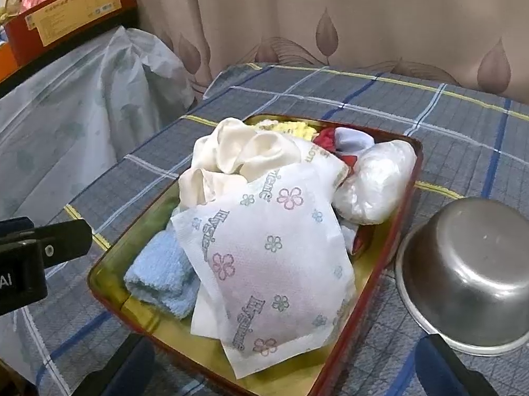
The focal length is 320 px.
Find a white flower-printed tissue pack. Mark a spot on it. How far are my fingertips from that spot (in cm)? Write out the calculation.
Where the fingertips would meet: pixel (288, 334), depth ~ 12.9 cm
White flower-printed tissue pack: pixel (267, 254), depth ~ 16.2 cm
Ahead = object depth - fingertip depth = 16.2 - 12.9 = 3.3 cm
Right of the fingertips ~ -1.0 cm
Down from the fingertips ~ -3.2 cm
Straight-line distance = sqrt(ahead**2 + right**2 + down**2) = sqrt(3.3**2 + (-1.0)**2 + (-3.2)**2) = 4.7 cm
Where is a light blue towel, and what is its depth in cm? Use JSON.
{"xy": [162, 278], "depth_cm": 20.6}
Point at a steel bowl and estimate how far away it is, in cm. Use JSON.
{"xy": [471, 271], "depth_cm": 16.8}
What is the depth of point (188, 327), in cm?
21.4
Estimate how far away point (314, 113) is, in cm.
38.7
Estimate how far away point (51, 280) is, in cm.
25.8
